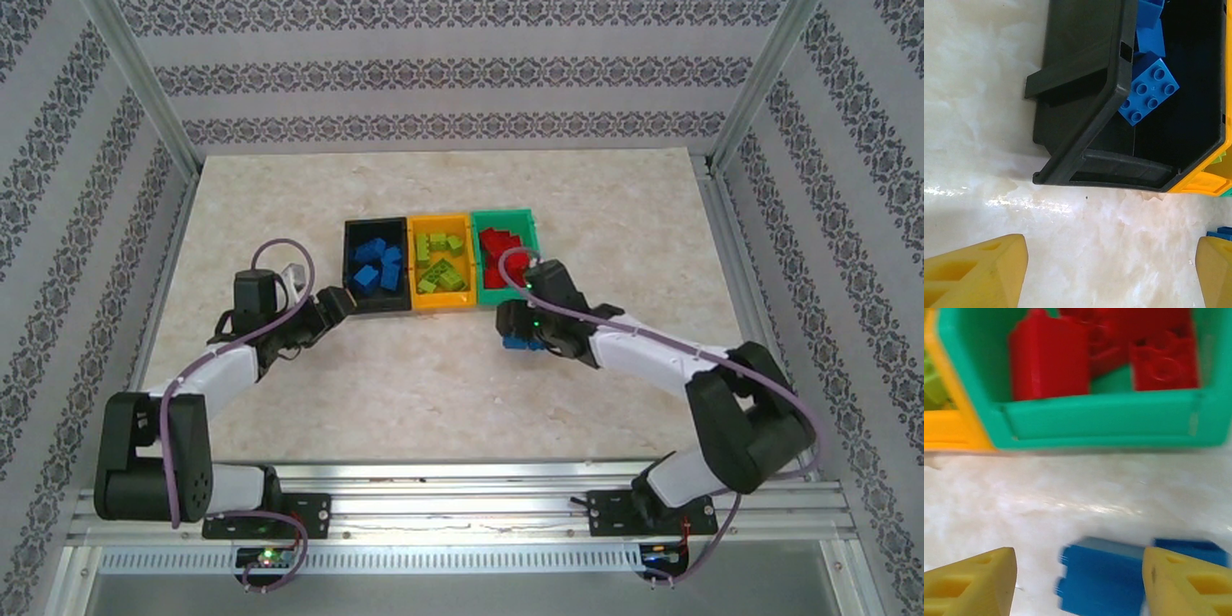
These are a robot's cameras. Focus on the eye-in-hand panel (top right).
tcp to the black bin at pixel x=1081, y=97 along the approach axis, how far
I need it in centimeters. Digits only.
5.4
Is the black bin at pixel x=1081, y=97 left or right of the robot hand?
left
